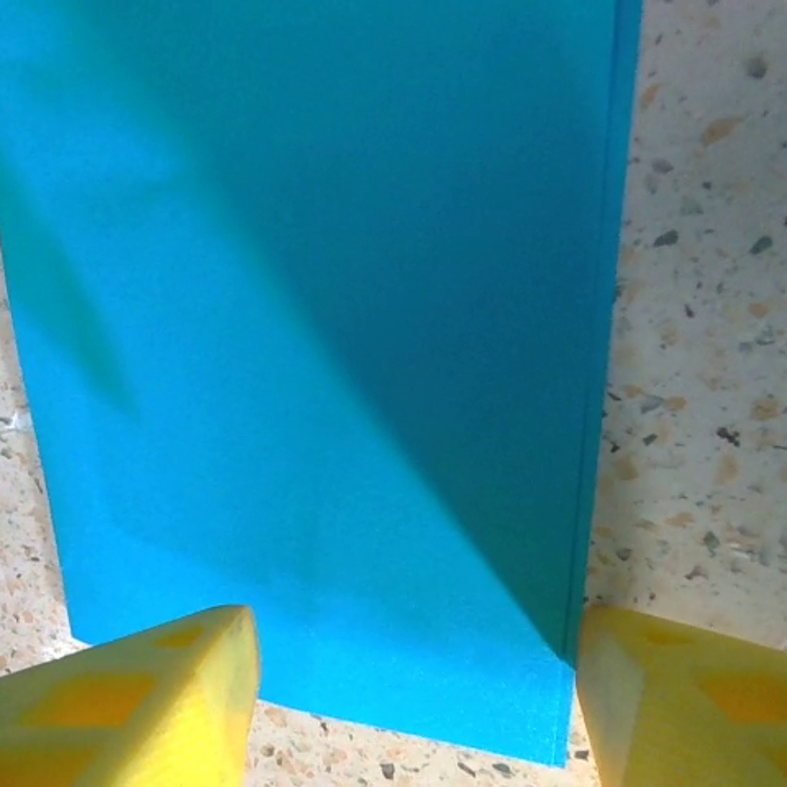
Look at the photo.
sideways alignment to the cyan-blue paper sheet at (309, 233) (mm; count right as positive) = -15
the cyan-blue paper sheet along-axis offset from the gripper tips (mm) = 22
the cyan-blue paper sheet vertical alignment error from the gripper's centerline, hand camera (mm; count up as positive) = +54
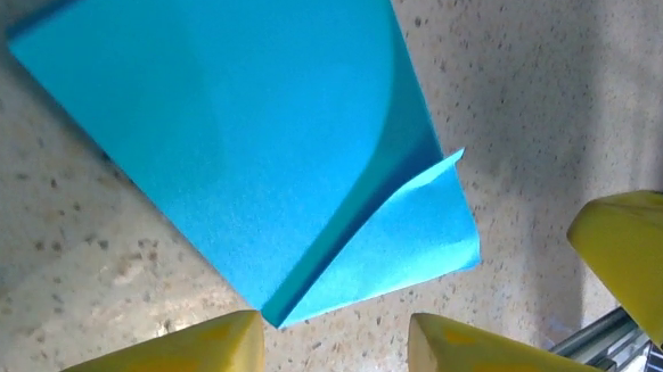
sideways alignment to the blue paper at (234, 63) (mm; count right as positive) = -26
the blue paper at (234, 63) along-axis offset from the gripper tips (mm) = 43
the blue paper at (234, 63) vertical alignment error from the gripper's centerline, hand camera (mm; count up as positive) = +47
